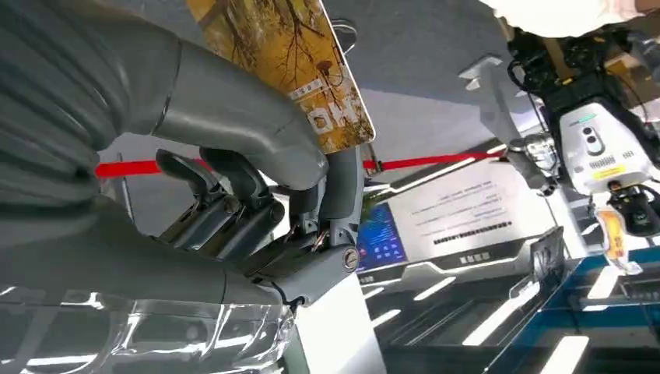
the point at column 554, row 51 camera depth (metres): 1.5
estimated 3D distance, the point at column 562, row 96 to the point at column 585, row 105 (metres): 0.1
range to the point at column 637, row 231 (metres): 1.5
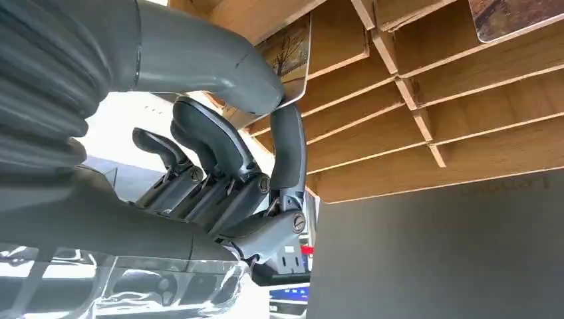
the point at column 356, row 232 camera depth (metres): 0.3
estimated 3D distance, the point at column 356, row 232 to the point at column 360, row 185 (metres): 0.1
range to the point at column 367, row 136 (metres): 0.2
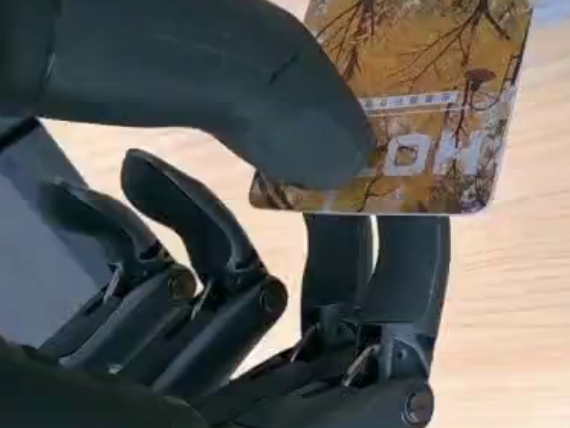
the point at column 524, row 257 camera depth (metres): 0.3
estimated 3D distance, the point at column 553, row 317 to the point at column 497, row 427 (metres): 0.1
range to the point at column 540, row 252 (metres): 0.3
